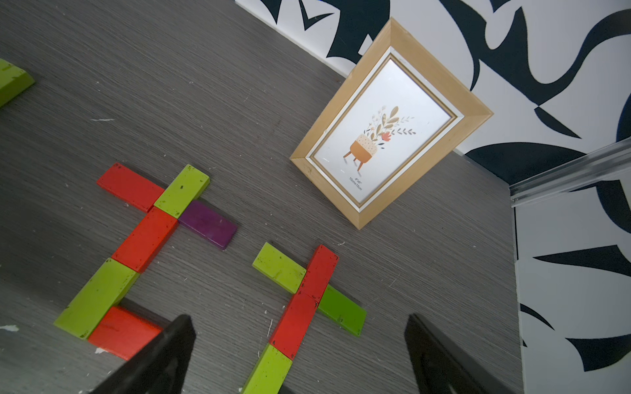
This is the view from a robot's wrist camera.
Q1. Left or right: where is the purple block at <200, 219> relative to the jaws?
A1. Left.

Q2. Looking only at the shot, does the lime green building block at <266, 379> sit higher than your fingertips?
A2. No.

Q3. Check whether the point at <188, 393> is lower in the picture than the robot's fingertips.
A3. Yes.

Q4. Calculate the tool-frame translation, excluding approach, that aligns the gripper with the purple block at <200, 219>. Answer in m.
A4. It's 0.119 meters left and 0.044 meters down in the gripper's frame.

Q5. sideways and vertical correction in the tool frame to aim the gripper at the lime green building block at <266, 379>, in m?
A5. You'd move 0.037 meters left and 0.157 meters down.

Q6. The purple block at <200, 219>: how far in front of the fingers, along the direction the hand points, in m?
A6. Roughly 0.152 meters ahead of the tips.

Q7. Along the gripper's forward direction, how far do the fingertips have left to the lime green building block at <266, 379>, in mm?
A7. Roughly 57 millimeters.

